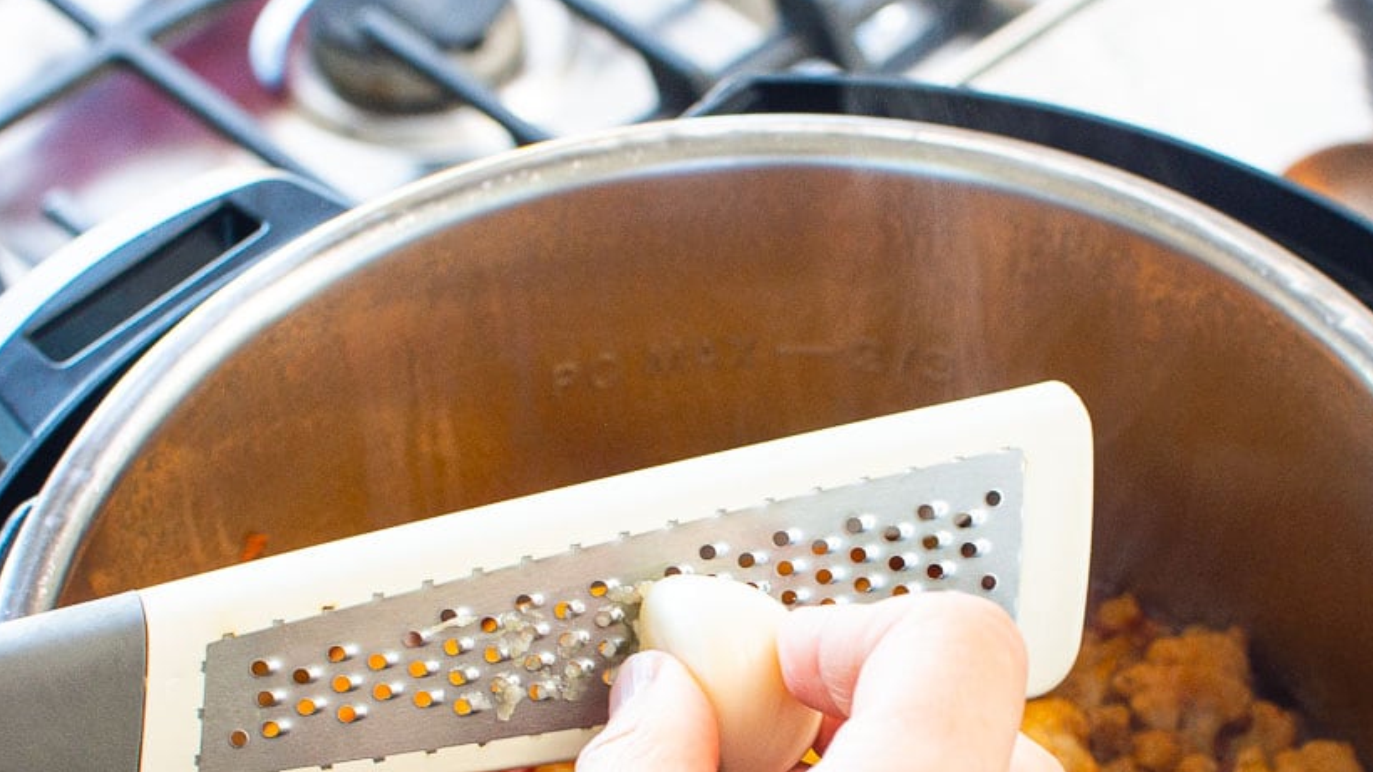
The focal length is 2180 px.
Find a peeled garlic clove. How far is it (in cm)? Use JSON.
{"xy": [730, 670], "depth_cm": 28.6}
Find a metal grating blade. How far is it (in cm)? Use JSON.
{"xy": [586, 620], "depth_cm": 30.4}
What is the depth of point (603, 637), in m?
0.304
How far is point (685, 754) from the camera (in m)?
0.271
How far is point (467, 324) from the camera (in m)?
0.382
